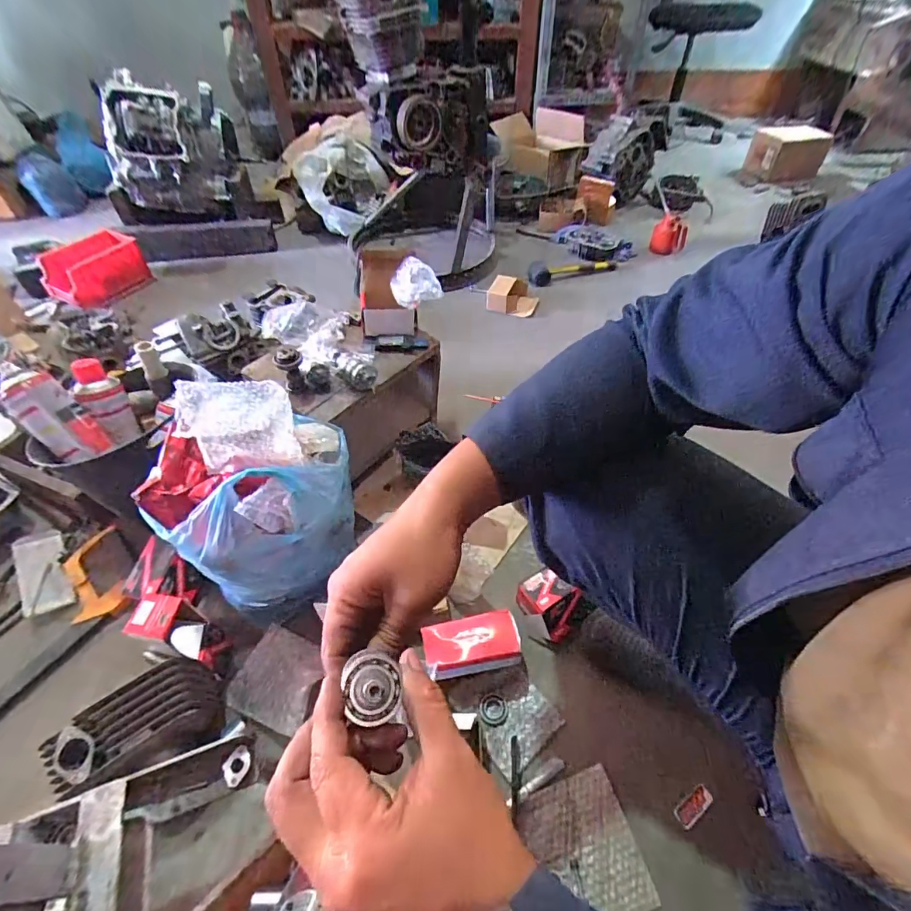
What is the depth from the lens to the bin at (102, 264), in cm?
123.7
